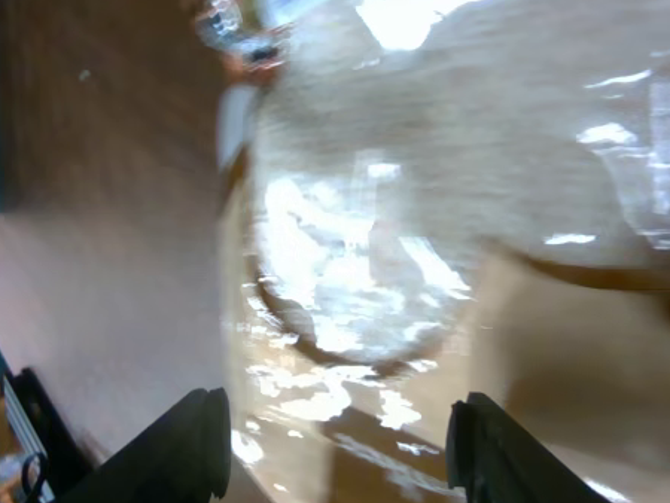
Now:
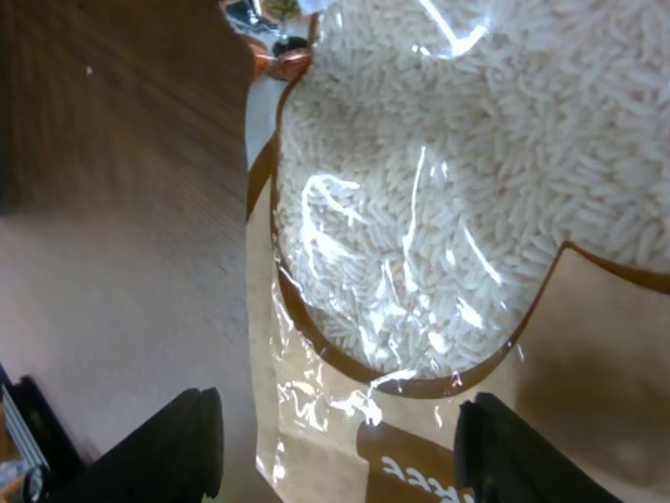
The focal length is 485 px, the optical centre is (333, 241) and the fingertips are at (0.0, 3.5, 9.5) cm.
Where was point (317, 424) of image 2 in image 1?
[280, 404]
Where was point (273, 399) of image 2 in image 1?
[245, 383]
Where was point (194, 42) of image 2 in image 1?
[175, 48]
